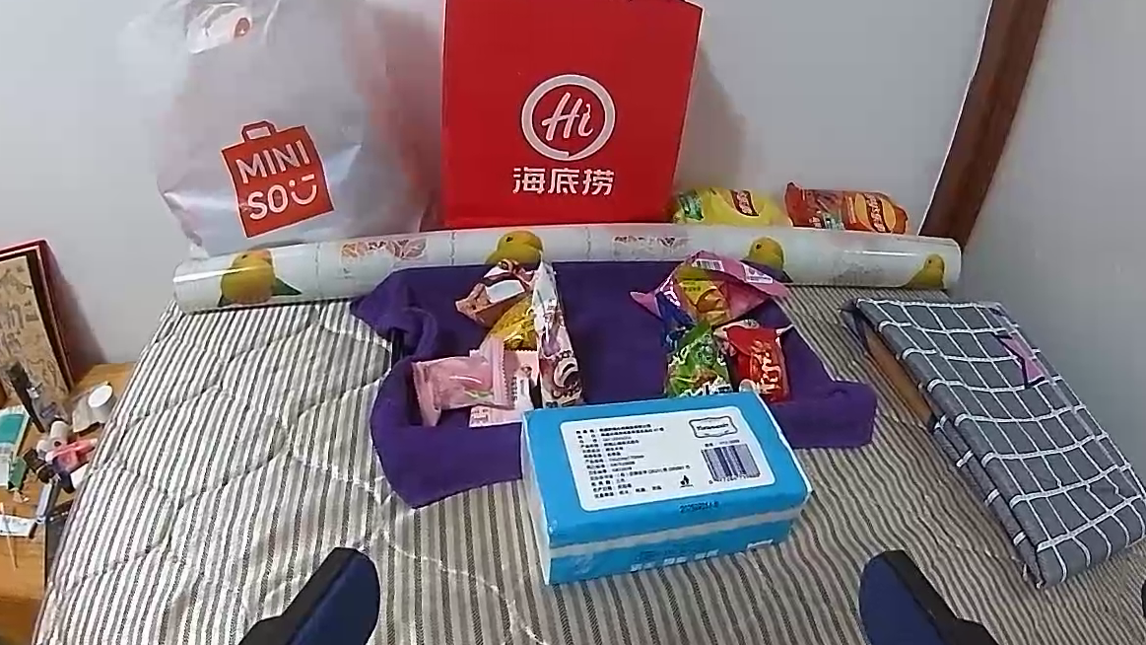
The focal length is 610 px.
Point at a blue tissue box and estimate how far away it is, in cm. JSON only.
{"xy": [666, 481], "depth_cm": 32.7}
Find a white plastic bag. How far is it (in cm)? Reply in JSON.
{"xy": [265, 114], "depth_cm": 40.1}
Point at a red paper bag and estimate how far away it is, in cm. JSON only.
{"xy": [565, 104], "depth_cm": 49.7}
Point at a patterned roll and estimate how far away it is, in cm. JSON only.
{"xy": [637, 245], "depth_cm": 55.1}
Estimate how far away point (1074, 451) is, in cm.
45.8
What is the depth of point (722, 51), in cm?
59.9
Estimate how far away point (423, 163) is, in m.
0.604
